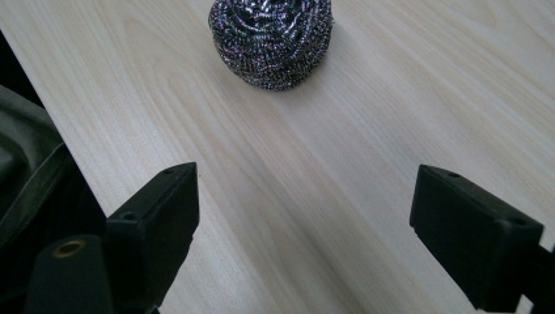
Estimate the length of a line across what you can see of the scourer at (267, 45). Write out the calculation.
Actual span ≈ 5.6 cm
Edge pixels: (215, 45), (327, 45)
Span in the image = 327 - 215 = 112 px
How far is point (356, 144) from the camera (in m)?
0.15
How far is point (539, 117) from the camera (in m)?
0.15
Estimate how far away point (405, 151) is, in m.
0.15
